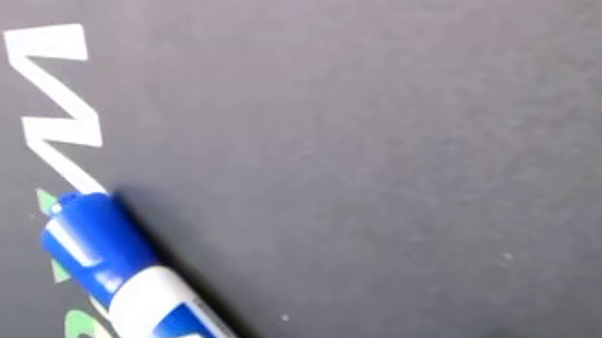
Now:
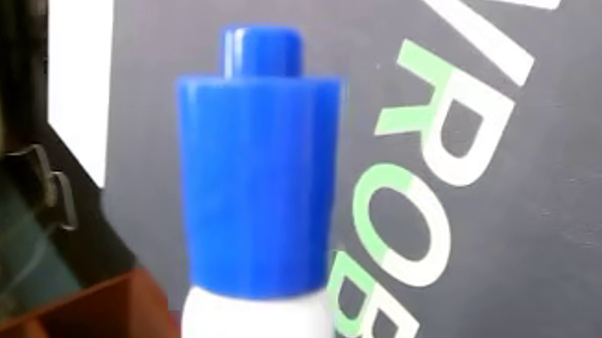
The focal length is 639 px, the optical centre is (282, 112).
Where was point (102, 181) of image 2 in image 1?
out of view
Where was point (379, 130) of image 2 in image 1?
[57, 278]
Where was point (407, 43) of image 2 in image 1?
[39, 191]
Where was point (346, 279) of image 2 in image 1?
out of view
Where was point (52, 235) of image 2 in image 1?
out of view
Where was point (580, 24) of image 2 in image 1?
[121, 157]
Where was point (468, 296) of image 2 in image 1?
out of view
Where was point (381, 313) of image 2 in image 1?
out of view
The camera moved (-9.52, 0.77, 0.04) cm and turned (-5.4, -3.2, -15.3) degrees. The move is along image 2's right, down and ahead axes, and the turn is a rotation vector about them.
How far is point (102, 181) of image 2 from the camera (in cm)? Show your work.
In image 1: out of view, so can't triangulate
Depth by eye: about 36.9 cm
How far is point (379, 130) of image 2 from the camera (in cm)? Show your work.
In image 1: (57, 278)
Lens distortion: small
Corrected for the turn = (57, 278) rotated by (5.4, 3.2, 15.3) degrees = (73, 155)
Parallax in x = 73 - 379 = -306 px
Pixels from centre = 73 - 282 = -209 px
Depth = (focal length * move right - pixels from centre * move ahead) / parallax = (639 * (-9.52) - (-209) * 0.04) / (-306) = (-6083.28 - (-8.36)) / (-306) = -6074.92 / (-306) = 19.9 cm
